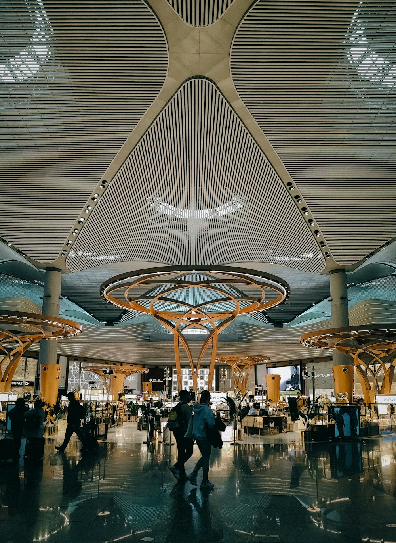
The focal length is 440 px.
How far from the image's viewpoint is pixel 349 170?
16.5 metres

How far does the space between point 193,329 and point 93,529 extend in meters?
43.6

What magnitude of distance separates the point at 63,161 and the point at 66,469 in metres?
11.2

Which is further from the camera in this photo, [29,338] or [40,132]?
[29,338]

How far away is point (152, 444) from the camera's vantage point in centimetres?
1247

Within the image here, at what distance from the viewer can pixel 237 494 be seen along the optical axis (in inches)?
239

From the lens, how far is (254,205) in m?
19.4

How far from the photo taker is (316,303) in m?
39.0

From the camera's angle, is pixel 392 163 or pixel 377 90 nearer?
pixel 377 90

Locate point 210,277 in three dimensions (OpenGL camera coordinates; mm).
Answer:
(927, -428, -31781)

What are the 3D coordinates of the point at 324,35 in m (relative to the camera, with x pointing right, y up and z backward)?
(3.25, 6.04, -11.34)

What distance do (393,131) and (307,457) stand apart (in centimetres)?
1048

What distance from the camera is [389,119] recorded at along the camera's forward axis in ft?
45.2

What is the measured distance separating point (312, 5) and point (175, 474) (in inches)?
422

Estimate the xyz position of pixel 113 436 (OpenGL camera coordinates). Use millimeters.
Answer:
(-2904, -5632, -15094)

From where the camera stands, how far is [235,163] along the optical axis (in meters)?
16.8

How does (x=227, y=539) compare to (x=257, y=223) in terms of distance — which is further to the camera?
(x=257, y=223)

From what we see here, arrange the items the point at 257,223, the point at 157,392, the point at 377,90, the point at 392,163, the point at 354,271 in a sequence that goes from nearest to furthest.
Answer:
1. the point at 377,90
2. the point at 392,163
3. the point at 257,223
4. the point at 354,271
5. the point at 157,392

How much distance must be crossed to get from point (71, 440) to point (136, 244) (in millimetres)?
11978

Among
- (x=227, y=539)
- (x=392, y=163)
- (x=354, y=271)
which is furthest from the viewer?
(x=354, y=271)

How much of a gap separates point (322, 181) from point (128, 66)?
859 cm

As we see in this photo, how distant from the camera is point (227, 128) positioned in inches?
599

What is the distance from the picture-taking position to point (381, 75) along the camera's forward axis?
12.3m
